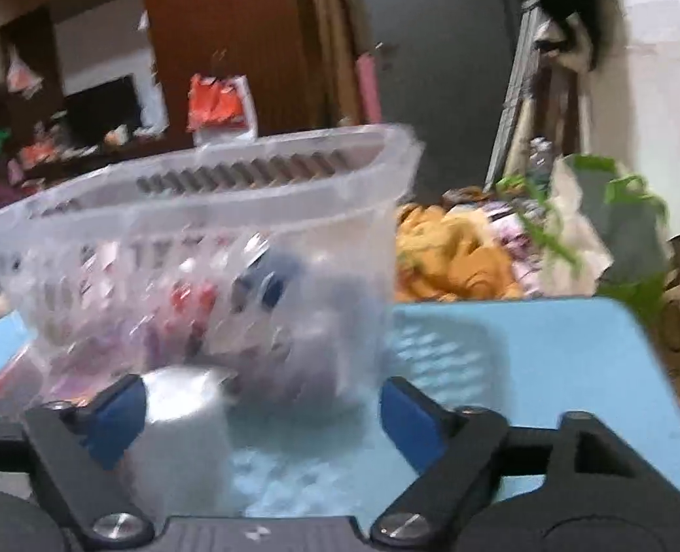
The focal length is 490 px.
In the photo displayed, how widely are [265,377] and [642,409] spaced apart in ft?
0.65

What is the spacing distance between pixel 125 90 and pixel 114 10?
0.61m

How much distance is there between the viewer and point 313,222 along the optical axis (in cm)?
18.1

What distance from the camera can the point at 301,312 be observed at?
0.716 ft

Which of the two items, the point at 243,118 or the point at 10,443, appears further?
the point at 243,118

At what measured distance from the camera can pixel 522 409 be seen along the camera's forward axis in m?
0.23

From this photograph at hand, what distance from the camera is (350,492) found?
200 mm

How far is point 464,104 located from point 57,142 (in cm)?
250.5

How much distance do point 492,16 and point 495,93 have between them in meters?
0.42

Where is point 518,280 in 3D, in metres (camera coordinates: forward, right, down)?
(0.888, 0.342, 0.009)

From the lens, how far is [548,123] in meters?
1.47

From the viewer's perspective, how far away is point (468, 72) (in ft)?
7.69

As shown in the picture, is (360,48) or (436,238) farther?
(360,48)

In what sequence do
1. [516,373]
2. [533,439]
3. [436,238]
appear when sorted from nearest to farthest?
1. [533,439]
2. [516,373]
3. [436,238]

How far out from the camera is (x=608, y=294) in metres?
0.56

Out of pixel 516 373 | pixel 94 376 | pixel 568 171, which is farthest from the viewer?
pixel 568 171

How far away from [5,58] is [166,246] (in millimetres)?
3276

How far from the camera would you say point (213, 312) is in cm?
22.7

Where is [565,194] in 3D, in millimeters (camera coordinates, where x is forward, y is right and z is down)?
(672, 343, -118)

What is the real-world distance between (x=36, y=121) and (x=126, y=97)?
2.397ft

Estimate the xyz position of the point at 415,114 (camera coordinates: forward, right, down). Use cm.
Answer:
(247.0, 41.9, -84.7)

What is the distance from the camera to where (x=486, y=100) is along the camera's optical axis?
2384 millimetres

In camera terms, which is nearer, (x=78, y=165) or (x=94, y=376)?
(x=94, y=376)
